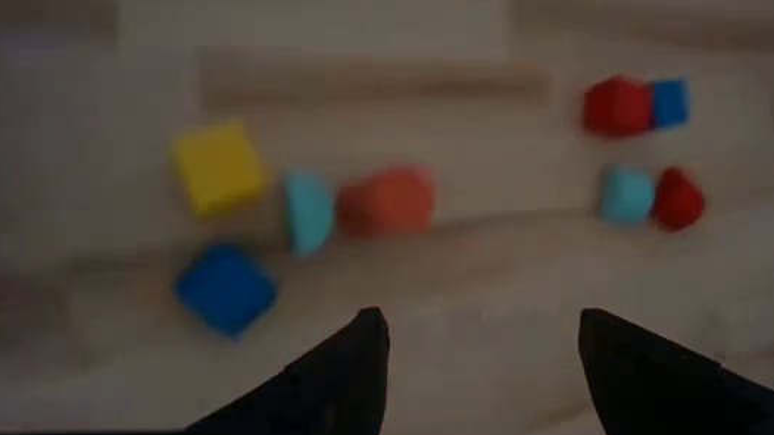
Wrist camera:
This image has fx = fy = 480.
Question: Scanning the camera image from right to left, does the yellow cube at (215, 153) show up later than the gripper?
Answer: yes

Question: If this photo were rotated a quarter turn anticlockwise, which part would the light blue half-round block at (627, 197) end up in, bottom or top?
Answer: top

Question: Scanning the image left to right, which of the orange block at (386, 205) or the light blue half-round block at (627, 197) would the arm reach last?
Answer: the light blue half-round block

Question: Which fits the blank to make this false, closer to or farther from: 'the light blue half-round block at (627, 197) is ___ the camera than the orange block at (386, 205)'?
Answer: closer to

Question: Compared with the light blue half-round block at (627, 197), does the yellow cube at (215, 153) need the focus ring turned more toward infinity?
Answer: no

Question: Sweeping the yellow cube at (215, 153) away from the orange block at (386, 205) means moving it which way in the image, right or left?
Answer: left

